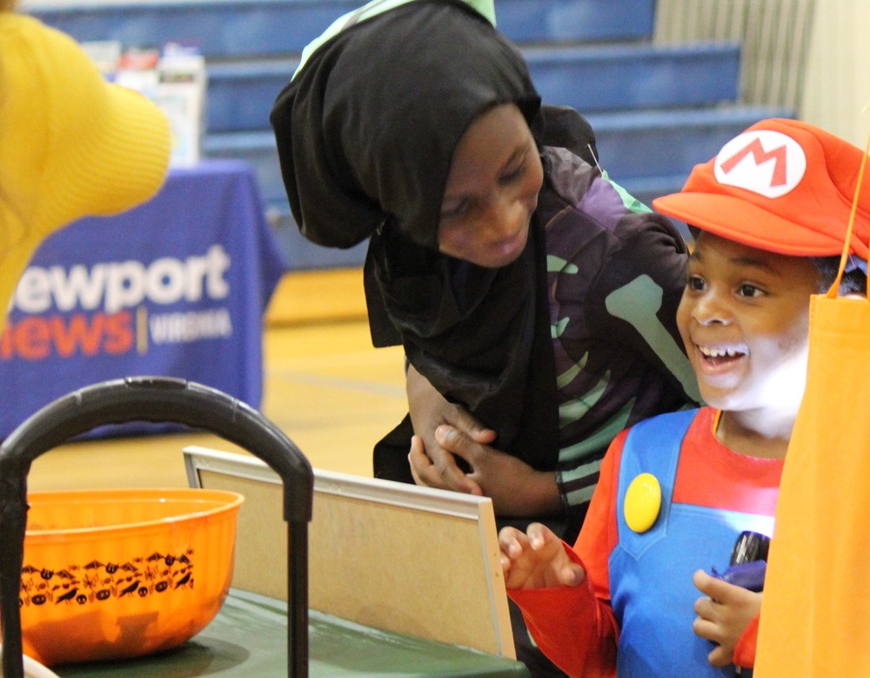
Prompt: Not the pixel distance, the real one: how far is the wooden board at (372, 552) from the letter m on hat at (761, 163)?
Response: Roughly 1.6 feet.

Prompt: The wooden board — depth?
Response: Roughly 5.2 feet.

